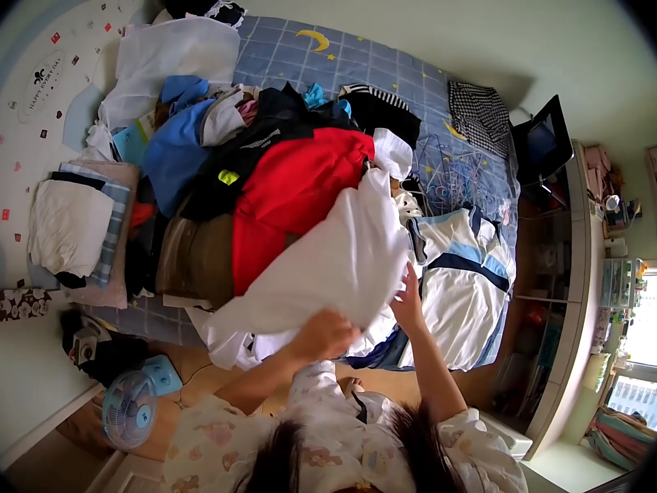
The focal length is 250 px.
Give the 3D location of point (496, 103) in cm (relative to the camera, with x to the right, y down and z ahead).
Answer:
(97.1, -81.3, 103.3)

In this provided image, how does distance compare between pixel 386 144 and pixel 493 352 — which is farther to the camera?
pixel 493 352

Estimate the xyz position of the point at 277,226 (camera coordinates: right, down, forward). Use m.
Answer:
(-0.117, -0.046, 0.577)

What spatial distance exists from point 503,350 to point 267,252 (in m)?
2.338

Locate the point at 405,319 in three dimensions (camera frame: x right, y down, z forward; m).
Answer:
(0.152, 0.143, 0.470)

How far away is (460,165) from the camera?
3.255 feet

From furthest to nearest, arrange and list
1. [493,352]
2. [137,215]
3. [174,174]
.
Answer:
1. [493,352]
2. [137,215]
3. [174,174]

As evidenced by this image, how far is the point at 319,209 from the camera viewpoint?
0.608 metres

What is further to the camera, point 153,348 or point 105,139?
point 153,348

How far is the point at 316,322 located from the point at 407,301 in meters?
0.192

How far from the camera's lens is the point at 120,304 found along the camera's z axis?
645mm

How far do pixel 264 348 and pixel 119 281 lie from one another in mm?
555

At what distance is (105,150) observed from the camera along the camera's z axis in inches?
23.97

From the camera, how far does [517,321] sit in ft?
5.759

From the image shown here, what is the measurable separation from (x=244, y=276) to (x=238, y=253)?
5.6cm

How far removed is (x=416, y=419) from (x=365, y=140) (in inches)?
32.05

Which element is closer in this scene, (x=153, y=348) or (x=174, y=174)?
(x=174, y=174)

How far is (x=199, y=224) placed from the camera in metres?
0.576

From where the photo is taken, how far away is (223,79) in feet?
2.376

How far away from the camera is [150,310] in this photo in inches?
28.73

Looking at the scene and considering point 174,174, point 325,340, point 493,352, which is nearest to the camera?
point 325,340

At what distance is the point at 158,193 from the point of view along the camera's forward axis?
64.1cm

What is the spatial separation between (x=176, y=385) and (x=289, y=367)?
1.184m
